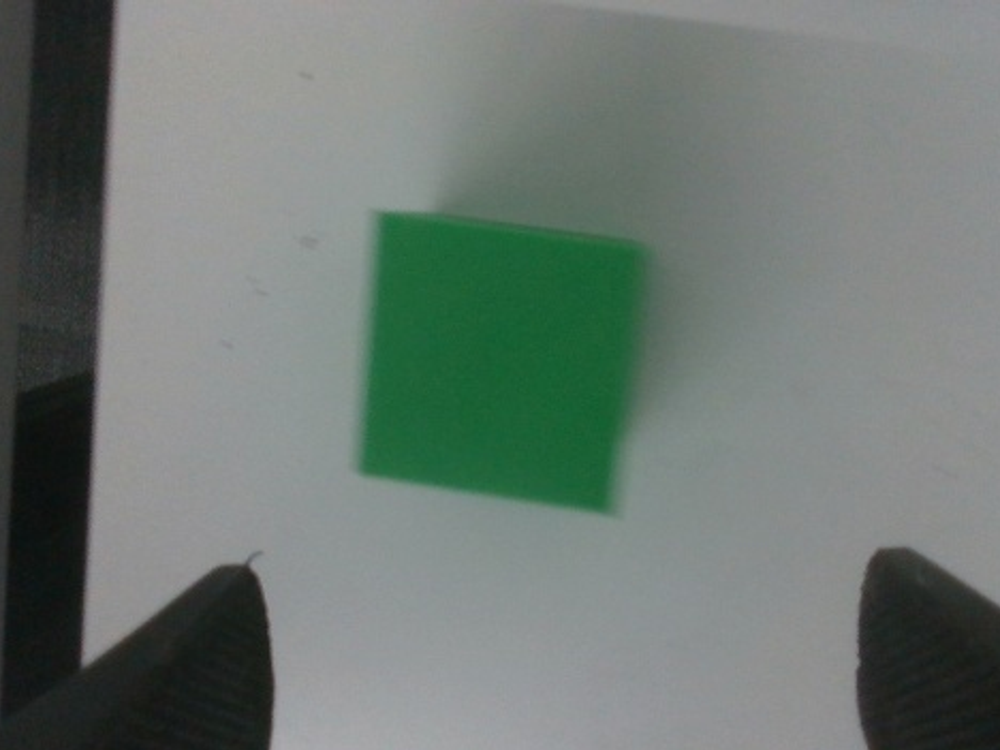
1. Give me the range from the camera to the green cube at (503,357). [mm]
184 millimeters
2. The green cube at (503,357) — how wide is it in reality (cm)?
5.2 centimeters
